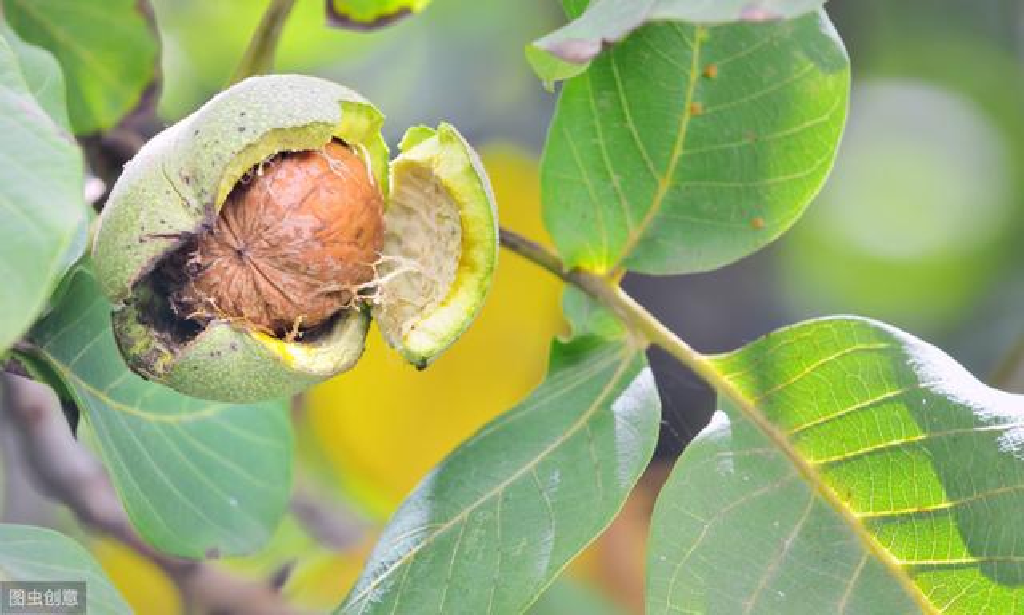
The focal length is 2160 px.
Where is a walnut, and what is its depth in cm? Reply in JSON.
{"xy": [288, 244], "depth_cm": 34.1}
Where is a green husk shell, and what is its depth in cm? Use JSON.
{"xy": [196, 200], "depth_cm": 33.0}
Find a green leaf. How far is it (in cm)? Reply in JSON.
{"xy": [695, 144], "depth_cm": 37.1}
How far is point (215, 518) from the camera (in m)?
0.391
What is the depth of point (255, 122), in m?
0.332
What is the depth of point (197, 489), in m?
0.387
